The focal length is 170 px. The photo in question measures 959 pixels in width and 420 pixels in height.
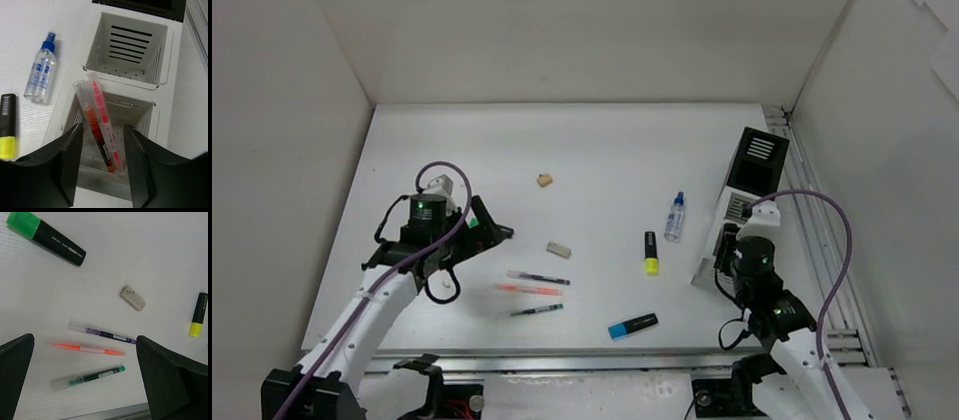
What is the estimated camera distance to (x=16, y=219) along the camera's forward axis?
0.187 metres

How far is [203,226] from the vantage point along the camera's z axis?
382mm

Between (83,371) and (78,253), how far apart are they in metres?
0.190

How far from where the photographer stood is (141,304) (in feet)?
1.032

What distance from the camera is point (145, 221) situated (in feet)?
0.987

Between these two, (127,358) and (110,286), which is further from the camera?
(127,358)

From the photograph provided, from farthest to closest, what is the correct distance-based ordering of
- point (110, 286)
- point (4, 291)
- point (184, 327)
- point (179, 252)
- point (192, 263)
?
point (184, 327) > point (192, 263) > point (179, 252) > point (110, 286) > point (4, 291)

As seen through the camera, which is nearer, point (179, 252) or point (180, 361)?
point (180, 361)

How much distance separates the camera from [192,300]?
1.343 ft

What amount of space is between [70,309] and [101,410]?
0.692 feet

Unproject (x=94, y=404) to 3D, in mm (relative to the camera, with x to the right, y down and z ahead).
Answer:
(-18, 166, 313)

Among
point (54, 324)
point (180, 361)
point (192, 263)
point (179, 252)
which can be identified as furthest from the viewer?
point (192, 263)

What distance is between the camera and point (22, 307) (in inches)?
8.65

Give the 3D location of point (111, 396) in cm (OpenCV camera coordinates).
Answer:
(1.5, 15.8, 33.1)

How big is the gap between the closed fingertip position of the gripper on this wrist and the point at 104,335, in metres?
0.142

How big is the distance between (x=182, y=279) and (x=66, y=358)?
0.958 feet

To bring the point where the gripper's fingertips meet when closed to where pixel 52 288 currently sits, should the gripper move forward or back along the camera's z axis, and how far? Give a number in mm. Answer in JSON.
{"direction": "forward", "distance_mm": 89}

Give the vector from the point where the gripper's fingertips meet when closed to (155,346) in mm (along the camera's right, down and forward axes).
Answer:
(52, 1, -34)

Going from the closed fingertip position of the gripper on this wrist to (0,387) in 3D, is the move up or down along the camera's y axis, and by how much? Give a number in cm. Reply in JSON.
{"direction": "down", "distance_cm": 2.2}

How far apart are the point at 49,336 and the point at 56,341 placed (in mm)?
13

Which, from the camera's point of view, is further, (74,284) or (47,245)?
(74,284)

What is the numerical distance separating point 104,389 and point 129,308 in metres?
0.160

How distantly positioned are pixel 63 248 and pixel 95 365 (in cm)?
19.7

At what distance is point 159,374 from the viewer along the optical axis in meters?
0.101

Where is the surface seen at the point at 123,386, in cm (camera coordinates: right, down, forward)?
(3.9, 14.3, 34.3)

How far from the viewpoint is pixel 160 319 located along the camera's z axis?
0.365m

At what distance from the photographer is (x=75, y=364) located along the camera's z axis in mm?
277
